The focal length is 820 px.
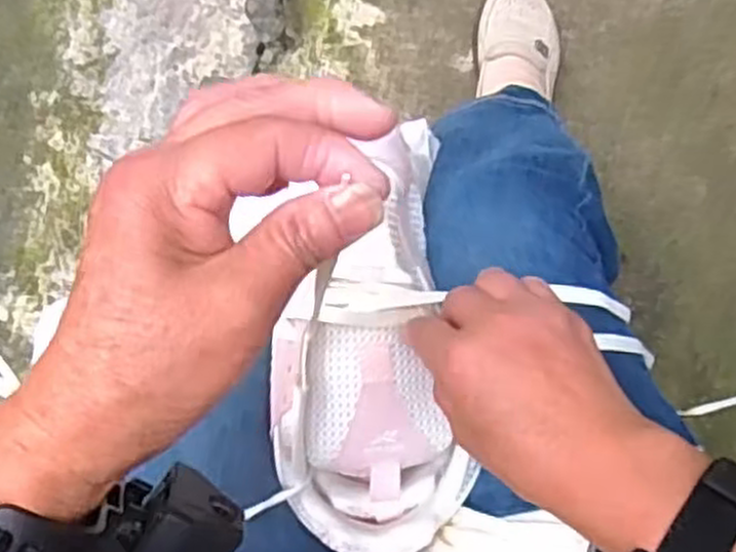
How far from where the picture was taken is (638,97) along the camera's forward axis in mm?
903

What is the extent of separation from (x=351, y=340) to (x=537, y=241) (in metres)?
0.116

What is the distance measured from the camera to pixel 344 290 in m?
0.414

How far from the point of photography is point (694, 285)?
2.836 feet

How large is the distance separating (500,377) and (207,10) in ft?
2.363

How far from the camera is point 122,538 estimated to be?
252 mm

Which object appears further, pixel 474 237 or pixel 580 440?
pixel 474 237

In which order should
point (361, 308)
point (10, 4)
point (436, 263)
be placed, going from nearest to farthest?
point (361, 308), point (436, 263), point (10, 4)

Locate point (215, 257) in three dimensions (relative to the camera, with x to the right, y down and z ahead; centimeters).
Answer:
(-4.2, -0.5, 22.3)

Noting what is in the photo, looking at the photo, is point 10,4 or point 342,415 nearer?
point 342,415

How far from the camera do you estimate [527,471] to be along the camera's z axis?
32.7 centimetres

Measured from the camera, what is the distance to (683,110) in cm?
90.0

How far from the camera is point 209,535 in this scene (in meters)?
0.257

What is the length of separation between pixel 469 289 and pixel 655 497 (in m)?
0.127

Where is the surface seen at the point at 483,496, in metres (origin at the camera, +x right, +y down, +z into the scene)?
(0.062, 0.117, 0.433)

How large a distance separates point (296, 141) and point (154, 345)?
6.8 cm

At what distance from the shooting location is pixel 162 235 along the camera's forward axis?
21.4cm

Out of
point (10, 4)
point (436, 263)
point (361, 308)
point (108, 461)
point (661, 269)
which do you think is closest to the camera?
point (108, 461)

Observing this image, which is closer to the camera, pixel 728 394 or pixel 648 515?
pixel 648 515

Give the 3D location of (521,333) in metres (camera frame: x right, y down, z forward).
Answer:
(0.064, 0.024, 0.340)

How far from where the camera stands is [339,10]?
0.920 meters

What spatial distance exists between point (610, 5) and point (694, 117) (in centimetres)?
15.3
